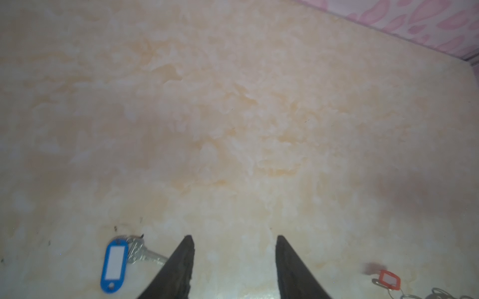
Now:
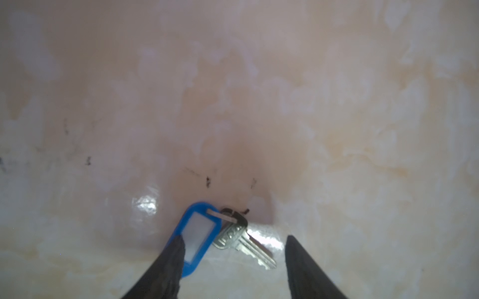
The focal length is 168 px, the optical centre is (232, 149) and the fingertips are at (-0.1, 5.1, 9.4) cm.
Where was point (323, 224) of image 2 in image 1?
[190, 226]
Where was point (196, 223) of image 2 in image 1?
[114, 253]
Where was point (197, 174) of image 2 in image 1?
[108, 227]
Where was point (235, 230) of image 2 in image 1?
[138, 247]
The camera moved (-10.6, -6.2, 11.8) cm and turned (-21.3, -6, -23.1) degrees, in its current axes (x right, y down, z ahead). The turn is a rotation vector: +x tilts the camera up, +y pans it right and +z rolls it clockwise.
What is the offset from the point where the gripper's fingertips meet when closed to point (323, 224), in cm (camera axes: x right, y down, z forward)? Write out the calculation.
Match in image 1: (190, 226)
Lens distortion: small
With the camera's turn undone = (190, 226) rotated by (21.3, 6, 23.1) degrees = (198, 143)
Shift in x = 198 − 323 = -125 px
Pixels from centre = 198 − 232 = -34 px
Depth = (focal length × move right − pixels from centre × move ahead) / shift = (168 × (-10.6) − (-34) × 11.8) / (-125) = (-1780.8 − (-401.2)) / (-125) = -1379.6 / (-125) = 11.0 cm
Right of the camera ≈ 5.9 cm
Down from the camera ≈ 4.7 cm
Offset = (right, down, depth) − fingertips = (5.9, 4.7, 11.0) − (-0.1, 5.1, 9.4) = (6.0, -0.4, 1.6) cm
Between the fingers? no
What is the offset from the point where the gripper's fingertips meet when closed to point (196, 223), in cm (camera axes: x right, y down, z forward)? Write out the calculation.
Match in image 1: (114, 253)
Lens distortion: small
With the camera's turn undone = (114, 253) rotated by (21.3, 6, 23.1) degrees = (133, 137)
Shift in y = 137 − 223 = -86 px
Pixels from centre = 137 − 149 = -12 px
Depth = (focal length × move down − pixels from centre × move ahead) / shift = (168 × (-6.2) − (-12) × 11.8) / (-86) = (-1041.6 − (-141.6)) / (-86) = -900 / (-86) = 10.5 cm
Right of the camera ≈ -2.2 cm
Down from the camera ≈ 4.3 cm
Offset = (right, down, depth) − fingertips = (-2.2, 4.3, 10.5) − (-0.1, 5.1, 9.4) = (-2.1, -0.8, 1.1) cm
Between the fingers? maybe
